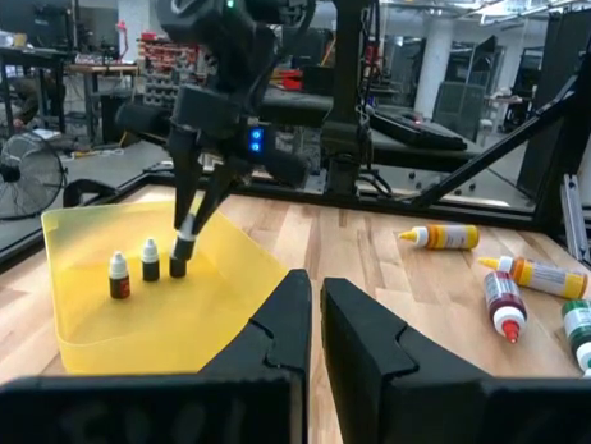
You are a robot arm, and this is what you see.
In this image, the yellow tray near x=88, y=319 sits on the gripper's left.
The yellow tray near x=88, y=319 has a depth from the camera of 42 centimeters.
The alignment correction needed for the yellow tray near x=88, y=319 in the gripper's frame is 21 centimeters to the left and 18 centimeters down.
